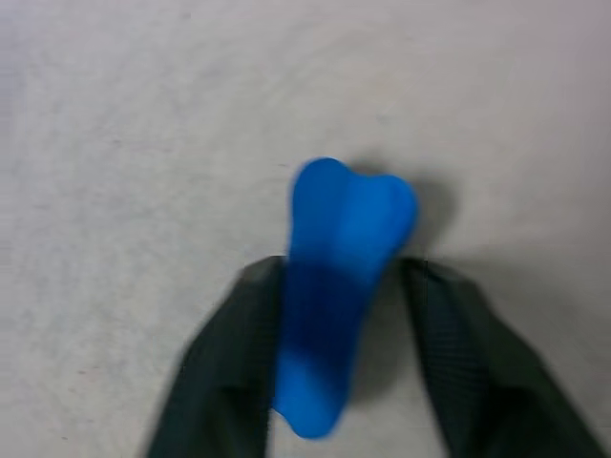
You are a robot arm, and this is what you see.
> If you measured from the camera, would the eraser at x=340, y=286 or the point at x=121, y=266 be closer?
the eraser at x=340, y=286
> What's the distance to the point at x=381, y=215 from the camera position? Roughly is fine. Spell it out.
three inches
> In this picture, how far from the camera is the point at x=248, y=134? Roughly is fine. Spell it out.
five inches
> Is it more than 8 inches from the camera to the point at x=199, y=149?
no
